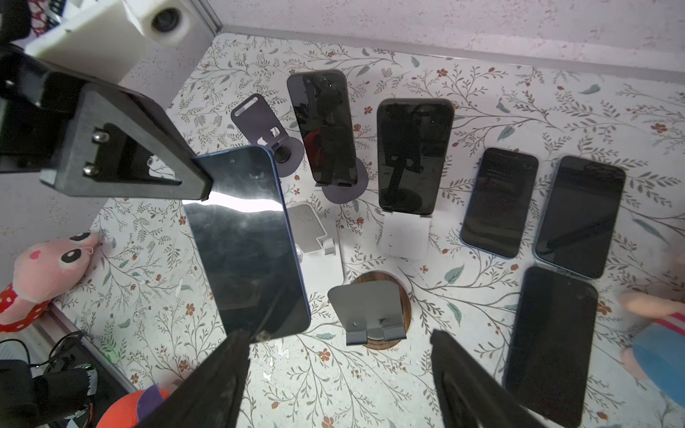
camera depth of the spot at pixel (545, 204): 326 millimeters.
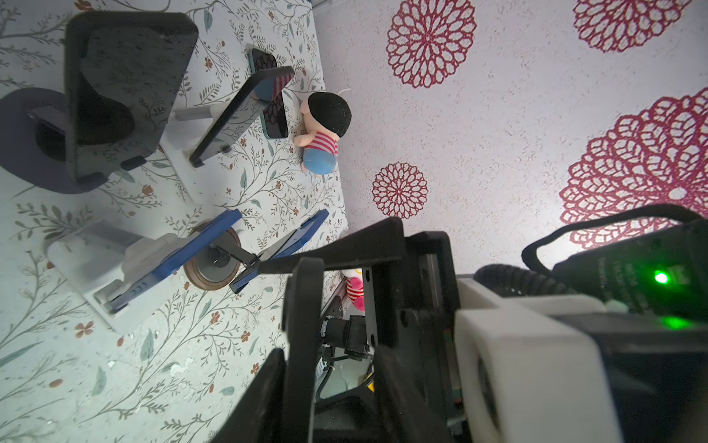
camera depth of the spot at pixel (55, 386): 219 millimeters.
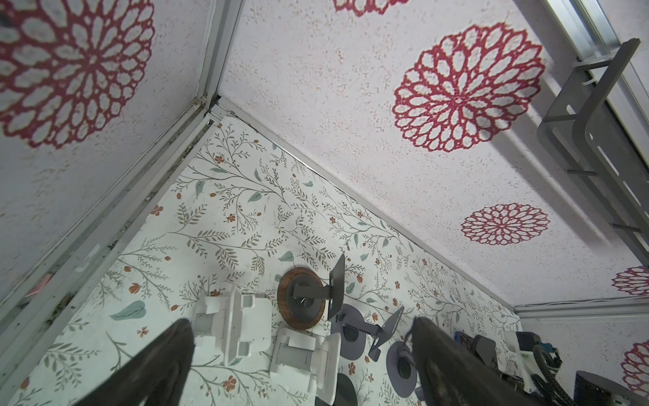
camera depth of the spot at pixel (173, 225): 333 millimeters.
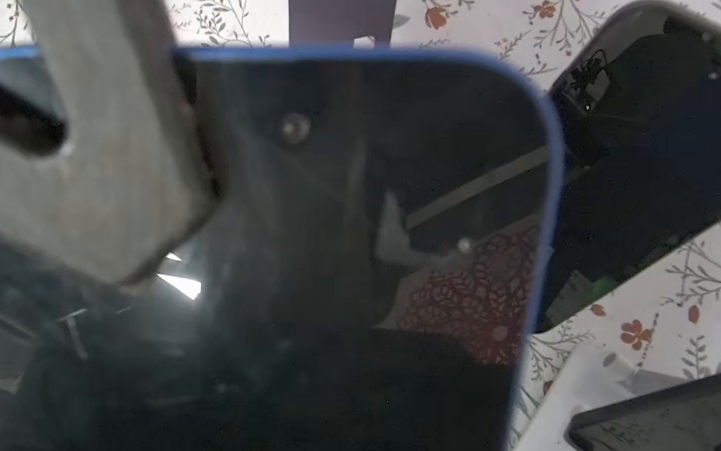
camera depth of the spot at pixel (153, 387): 57 millimeters.
